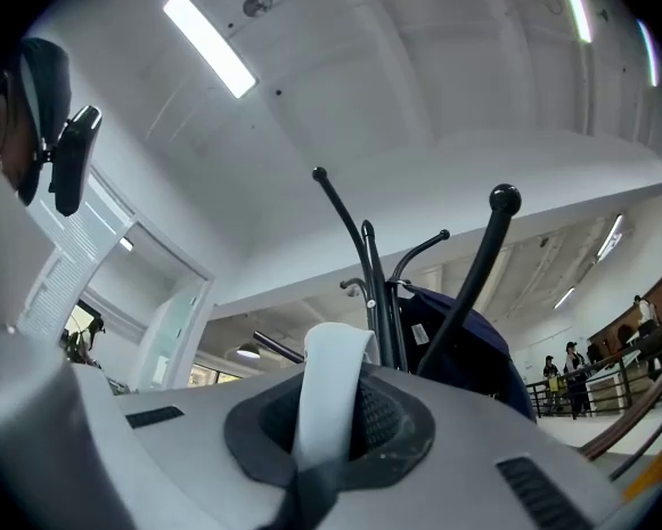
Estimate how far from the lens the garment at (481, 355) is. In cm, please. It's 15 cm away.
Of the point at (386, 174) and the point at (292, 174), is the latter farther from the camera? yep
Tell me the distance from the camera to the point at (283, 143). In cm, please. It's 173 cm away.
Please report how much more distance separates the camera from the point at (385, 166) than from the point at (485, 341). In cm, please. Around 167 cm, I think.
